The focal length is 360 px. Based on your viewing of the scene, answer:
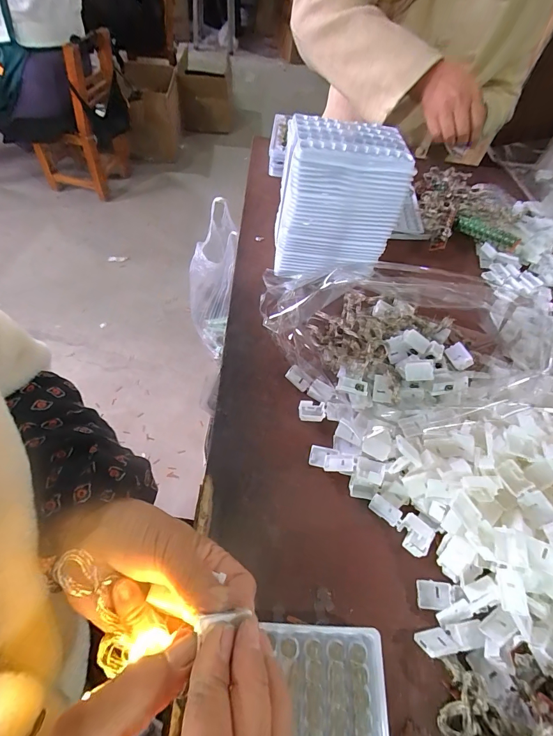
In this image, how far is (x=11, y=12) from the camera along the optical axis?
118.3 centimetres

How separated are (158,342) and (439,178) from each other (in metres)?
1.00

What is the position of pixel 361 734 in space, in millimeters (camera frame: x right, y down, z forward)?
(54, 233, 229)

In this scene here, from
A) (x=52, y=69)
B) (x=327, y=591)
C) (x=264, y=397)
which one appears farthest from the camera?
(x=52, y=69)

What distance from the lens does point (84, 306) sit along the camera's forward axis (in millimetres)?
1330

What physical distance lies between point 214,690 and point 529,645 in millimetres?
248

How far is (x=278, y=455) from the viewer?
35.1cm

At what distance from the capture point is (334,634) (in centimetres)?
25.8

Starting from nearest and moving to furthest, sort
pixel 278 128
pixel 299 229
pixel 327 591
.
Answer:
pixel 327 591 → pixel 299 229 → pixel 278 128

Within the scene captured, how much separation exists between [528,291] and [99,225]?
1.77 m

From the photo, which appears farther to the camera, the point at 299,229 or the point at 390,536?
the point at 299,229

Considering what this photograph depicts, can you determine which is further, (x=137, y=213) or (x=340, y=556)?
(x=137, y=213)

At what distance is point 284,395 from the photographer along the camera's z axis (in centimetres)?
38.6

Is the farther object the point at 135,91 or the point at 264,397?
the point at 135,91

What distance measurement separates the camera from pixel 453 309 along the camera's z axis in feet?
1.54

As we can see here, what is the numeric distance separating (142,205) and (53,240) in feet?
1.36

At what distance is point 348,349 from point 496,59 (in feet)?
2.56

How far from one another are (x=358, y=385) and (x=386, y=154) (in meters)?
0.24

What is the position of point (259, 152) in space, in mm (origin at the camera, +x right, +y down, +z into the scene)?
(-30, -387, 646)

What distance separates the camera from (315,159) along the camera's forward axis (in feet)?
1.18

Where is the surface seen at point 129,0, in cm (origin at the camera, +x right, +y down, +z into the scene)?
(-71.7, -179.7, 176.4)

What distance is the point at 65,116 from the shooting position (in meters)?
1.37

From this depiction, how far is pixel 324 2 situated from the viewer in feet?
2.06
